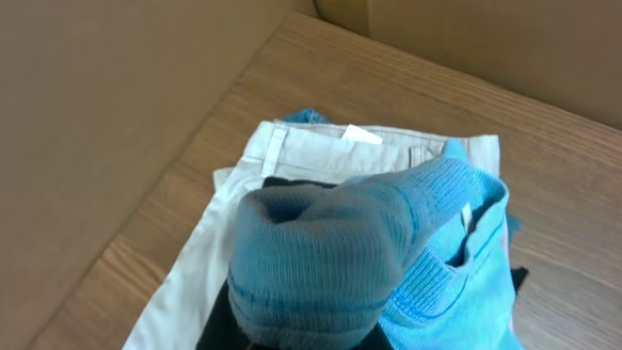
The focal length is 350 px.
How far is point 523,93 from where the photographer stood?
392 millimetres

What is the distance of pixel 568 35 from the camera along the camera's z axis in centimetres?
30.6

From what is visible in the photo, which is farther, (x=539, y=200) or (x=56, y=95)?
(x=539, y=200)

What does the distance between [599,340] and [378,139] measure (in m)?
0.26

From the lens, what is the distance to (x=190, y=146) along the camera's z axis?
430mm

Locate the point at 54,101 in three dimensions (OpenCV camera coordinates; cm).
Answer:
(-19.8, -5.7, 27.3)

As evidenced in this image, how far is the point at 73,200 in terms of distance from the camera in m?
0.33

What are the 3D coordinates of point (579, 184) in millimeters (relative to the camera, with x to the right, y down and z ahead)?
(279, 9, 346)

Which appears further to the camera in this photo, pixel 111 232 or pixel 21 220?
pixel 111 232

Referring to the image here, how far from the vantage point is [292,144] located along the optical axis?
0.33 metres

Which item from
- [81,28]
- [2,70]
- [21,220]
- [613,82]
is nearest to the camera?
[2,70]

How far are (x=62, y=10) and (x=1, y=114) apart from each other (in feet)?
0.28

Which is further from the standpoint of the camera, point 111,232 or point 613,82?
point 111,232

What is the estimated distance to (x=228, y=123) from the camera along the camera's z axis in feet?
1.43

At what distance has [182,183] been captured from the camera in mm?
415

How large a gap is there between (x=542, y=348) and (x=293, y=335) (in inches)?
13.22

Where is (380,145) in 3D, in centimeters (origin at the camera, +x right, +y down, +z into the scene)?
(6.5, -2.7, 32.1)

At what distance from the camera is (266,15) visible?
1.448 feet

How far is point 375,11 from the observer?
0.42m

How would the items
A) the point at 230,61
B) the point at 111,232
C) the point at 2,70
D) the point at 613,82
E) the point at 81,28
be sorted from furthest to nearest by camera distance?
the point at 230,61 > the point at 111,232 > the point at 613,82 > the point at 81,28 > the point at 2,70

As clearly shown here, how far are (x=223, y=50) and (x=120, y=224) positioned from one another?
0.23m

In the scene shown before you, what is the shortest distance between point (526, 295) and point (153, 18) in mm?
424

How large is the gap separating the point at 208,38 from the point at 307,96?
0.13 meters
